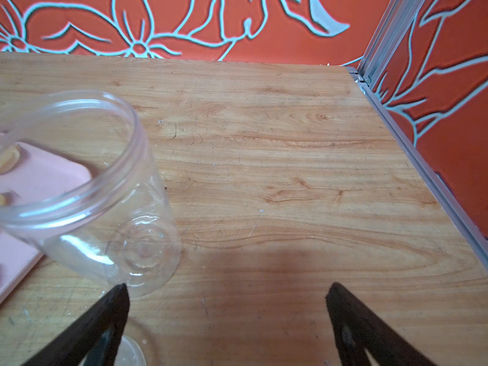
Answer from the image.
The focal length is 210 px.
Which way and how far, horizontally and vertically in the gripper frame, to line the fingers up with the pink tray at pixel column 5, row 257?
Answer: left 17.7 centimeters and down 3.7 centimeters
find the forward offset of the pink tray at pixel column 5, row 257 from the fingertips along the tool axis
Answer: approximately 5.5 centimeters
